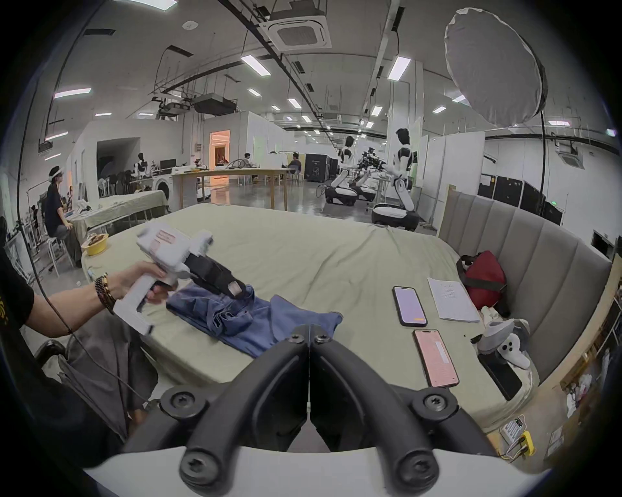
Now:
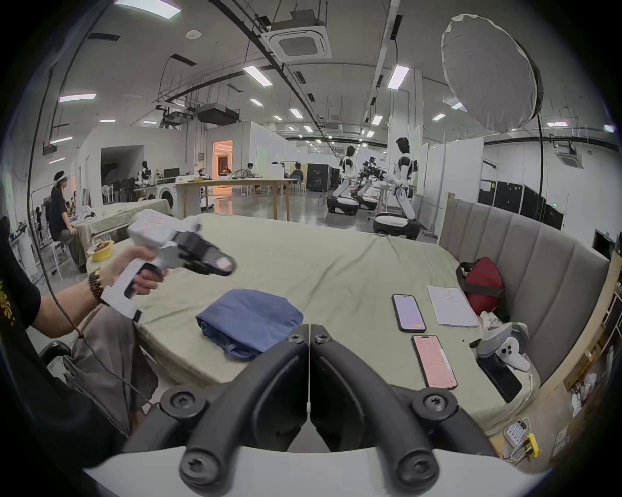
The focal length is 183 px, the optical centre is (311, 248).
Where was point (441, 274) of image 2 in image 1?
[441, 267]
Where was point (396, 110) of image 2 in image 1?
[396, 101]
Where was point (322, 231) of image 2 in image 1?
[320, 221]
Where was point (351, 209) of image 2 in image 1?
[349, 199]
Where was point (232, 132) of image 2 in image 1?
[229, 122]
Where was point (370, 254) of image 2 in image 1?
[369, 245]
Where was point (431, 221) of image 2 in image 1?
[429, 213]
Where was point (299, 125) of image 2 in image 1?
[297, 115]
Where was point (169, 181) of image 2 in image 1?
[166, 172]
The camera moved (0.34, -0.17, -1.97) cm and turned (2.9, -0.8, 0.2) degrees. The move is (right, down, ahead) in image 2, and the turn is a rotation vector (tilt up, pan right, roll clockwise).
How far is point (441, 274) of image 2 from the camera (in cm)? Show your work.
In image 1: (441, 267)
Lens distortion: too large to triangulate
Estimated depth ~ 67.3 cm
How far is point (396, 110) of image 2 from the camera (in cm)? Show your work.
In image 1: (396, 101)
Lens distortion: too large to triangulate
Estimated depth ~ 438.9 cm
